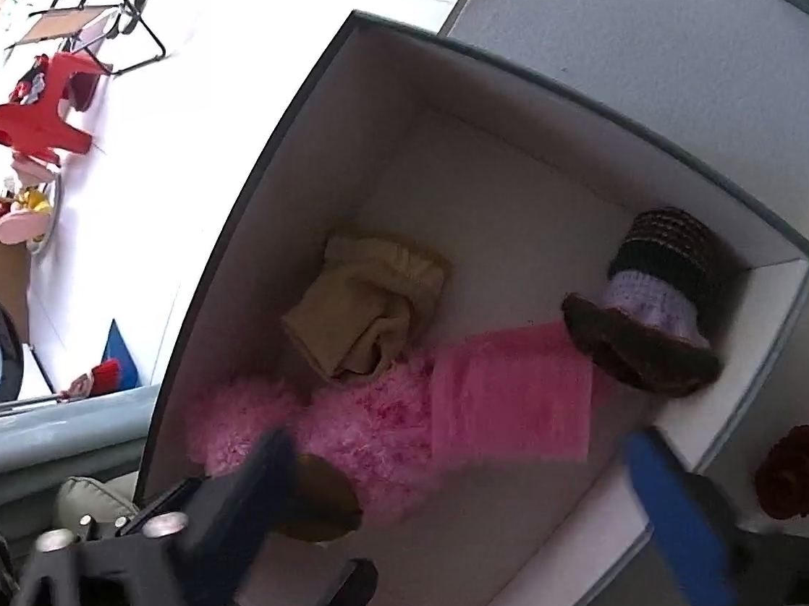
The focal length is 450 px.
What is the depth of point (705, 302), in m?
0.166
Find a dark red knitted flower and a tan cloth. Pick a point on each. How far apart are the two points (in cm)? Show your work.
Dark red knitted flower: pixel (798, 474), depth ≈ 16.7 cm
Tan cloth: pixel (372, 298), depth ≈ 21.0 cm
Difference across the image ≈ 23.2 cm
Depth difference = 21.0 - 16.7 = 4.3 cm
Straight-line distance = sqrt(difference across the image^2 + depth difference^2) = sqrt(23.2^2 + 4.3^2) = 23.6 cm
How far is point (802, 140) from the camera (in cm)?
19.2
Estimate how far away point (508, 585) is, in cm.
23.1
